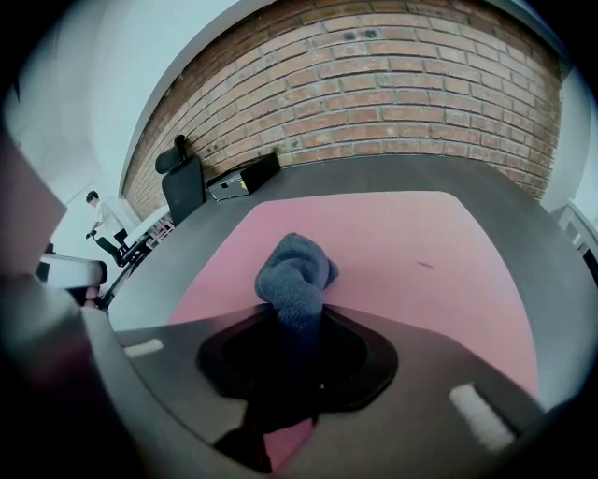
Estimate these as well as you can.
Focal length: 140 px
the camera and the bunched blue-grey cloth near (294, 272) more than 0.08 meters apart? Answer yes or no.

yes

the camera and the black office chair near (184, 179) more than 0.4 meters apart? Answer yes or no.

yes

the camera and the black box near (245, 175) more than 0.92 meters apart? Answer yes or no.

no

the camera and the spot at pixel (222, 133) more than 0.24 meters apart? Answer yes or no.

yes

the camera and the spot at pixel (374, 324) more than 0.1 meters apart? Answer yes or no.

no

